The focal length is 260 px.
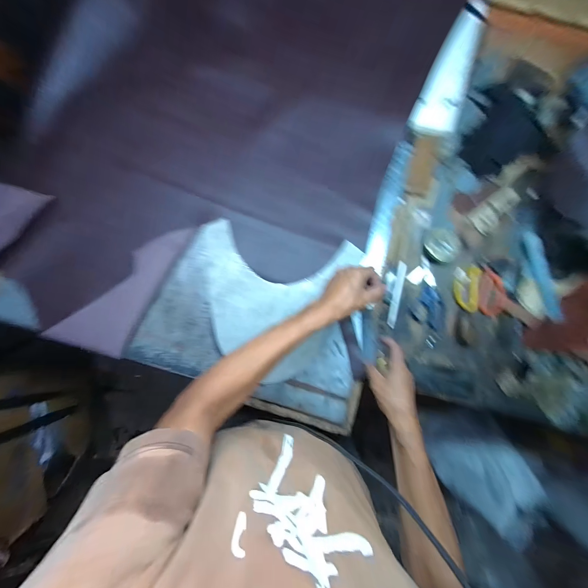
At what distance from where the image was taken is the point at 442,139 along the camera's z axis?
0.57 m

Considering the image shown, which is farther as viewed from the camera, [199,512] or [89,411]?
[89,411]

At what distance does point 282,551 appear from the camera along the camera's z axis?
204mm

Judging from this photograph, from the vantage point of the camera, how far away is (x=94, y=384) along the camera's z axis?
1.39 meters

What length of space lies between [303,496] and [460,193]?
0.66 meters

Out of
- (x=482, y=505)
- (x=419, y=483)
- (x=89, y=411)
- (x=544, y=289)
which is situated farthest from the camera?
(x=89, y=411)

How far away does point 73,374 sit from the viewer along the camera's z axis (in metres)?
1.35

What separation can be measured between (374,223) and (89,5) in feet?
2.30

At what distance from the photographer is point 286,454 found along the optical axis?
15.41 inches

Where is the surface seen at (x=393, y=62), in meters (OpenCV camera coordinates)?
(0.199, -0.463, 0.510)

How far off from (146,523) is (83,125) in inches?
27.59

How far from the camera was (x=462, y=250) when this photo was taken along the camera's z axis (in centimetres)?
56.5

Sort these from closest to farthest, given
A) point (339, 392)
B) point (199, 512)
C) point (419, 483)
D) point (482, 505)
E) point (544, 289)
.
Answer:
point (199, 512) < point (419, 483) < point (339, 392) < point (544, 289) < point (482, 505)

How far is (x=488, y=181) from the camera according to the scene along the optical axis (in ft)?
1.84

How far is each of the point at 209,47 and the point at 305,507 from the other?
84.5 cm

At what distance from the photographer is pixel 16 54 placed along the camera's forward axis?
115.4cm

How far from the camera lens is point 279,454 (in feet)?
1.27

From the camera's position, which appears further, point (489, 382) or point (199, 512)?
point (489, 382)

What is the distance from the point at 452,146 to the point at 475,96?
150mm

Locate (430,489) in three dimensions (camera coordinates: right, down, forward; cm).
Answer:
(20.1, 28.8, 37.6)

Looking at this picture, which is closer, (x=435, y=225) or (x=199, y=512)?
(x=199, y=512)

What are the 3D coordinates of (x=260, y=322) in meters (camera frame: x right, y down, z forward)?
(-0.070, 0.058, 0.531)

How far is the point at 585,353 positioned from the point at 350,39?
2.723ft
